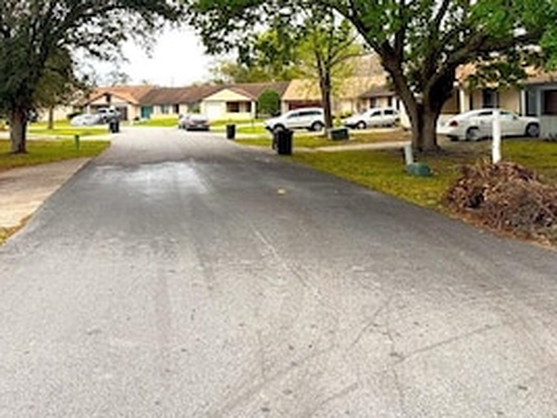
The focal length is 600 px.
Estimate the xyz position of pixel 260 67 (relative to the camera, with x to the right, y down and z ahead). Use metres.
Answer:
(-0.85, -6.26, 26.15)

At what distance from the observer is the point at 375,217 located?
10.1m

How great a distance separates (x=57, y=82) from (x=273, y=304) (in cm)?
2256

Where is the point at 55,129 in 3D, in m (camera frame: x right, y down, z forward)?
(-20.40, -7.10, 51.86)

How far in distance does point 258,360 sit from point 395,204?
24.9 ft

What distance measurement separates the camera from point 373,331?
505cm

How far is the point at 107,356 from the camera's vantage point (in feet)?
14.1

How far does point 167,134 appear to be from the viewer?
40.1m

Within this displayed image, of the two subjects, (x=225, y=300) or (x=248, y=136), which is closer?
(x=225, y=300)

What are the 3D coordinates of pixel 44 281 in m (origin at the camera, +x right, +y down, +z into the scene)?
(-2.40, 0.74, 6.00)

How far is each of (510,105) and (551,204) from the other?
83.0ft

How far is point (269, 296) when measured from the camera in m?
5.79

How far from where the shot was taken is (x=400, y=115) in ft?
134

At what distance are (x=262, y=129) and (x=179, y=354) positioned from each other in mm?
39768

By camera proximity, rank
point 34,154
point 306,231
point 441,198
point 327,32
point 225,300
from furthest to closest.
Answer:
point 327,32, point 34,154, point 441,198, point 306,231, point 225,300

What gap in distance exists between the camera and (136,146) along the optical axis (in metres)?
27.5

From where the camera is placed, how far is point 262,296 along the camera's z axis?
19.0 feet

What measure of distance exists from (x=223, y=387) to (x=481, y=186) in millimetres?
7717

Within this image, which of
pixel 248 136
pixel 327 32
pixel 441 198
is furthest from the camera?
pixel 248 136

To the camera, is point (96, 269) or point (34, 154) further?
point (34, 154)

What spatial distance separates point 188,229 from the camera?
8750mm

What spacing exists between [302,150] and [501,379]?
20.6 metres

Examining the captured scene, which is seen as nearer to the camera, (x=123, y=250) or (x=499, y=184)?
(x=123, y=250)
